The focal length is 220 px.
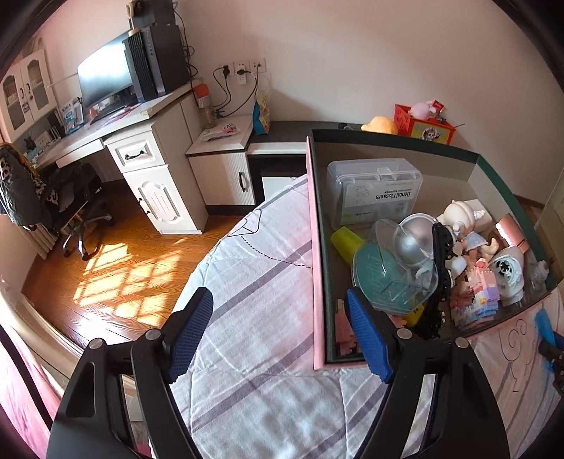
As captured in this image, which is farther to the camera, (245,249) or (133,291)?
(133,291)

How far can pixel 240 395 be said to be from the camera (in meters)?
0.12

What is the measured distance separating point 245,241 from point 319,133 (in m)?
0.15

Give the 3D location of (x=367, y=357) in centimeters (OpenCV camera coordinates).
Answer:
(3.8, 5.3, 7.6)

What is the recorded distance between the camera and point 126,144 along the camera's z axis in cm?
69.2

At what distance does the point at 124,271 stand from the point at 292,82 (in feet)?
4.64

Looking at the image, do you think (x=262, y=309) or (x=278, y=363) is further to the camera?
(x=262, y=309)

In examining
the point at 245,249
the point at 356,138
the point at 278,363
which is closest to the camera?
the point at 278,363

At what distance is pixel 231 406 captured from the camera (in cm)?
11.1

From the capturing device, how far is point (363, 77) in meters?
0.88

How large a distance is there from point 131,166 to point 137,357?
3.327ft

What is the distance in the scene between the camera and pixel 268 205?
0.764 feet

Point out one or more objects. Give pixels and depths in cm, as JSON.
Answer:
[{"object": "white computer desk", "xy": [141, 148], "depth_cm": 71.8}]

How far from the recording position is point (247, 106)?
1.06m

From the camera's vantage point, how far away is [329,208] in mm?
185

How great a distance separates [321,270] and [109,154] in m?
2.01

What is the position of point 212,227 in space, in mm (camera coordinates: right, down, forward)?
(-370, -29, 1192)

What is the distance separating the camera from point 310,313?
155 mm
